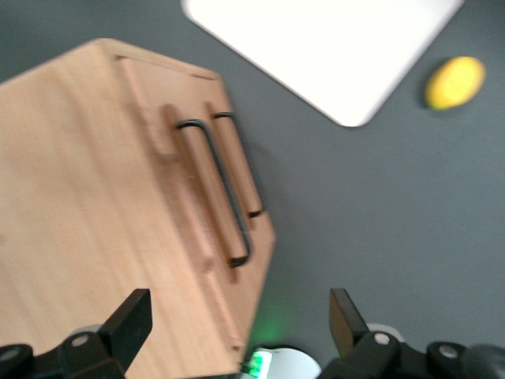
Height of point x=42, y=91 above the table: 0.335 meters.
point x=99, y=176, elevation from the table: 0.337 meters.
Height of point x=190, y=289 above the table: 0.340 meters.
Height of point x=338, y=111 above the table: 0.000 meters.
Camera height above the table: 0.568 meters.
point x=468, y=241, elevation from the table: 0.000 meters.
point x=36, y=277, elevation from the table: 0.336 meters.
